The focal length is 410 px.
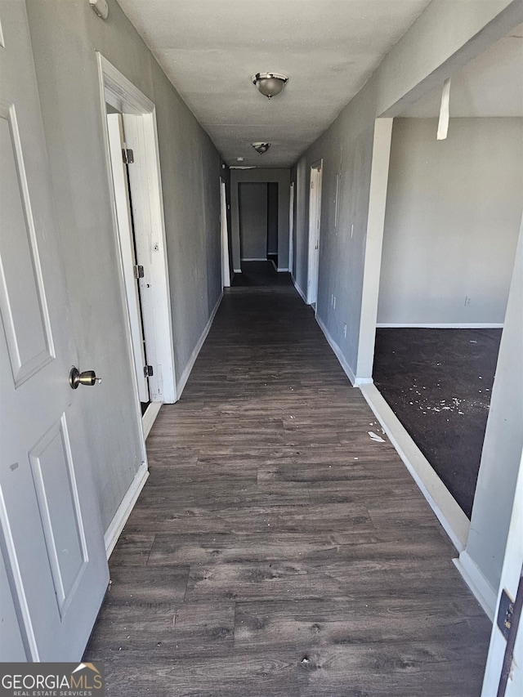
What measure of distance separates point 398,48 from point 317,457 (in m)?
2.38

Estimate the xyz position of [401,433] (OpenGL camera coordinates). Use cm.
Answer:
(92, -56, -271)

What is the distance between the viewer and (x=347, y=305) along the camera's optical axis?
3.83 metres

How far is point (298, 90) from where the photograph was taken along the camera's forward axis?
314cm

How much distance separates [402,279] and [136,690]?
4741 millimetres

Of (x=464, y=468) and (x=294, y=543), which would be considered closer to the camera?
(x=294, y=543)

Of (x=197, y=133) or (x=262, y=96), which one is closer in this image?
(x=262, y=96)

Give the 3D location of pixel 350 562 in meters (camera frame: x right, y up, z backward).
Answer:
(0.38, -0.91, -1.74)

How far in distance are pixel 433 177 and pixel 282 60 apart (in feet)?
9.38

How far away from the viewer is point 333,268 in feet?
14.6

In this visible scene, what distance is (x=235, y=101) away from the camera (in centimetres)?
350

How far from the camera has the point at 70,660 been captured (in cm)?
124

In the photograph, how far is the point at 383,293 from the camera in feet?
16.8

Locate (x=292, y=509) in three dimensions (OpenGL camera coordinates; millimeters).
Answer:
(153, -805, -2059)

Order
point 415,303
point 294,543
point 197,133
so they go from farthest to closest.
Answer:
point 415,303, point 197,133, point 294,543

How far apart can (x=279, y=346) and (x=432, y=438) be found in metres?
2.18

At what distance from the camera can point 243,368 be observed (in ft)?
12.9

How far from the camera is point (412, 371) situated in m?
3.82

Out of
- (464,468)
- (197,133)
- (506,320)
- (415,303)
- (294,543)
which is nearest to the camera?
(506,320)

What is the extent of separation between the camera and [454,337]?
4.85 m

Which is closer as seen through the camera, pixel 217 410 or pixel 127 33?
pixel 127 33

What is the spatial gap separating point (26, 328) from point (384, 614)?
60.9 inches

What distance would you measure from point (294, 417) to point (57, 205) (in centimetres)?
208
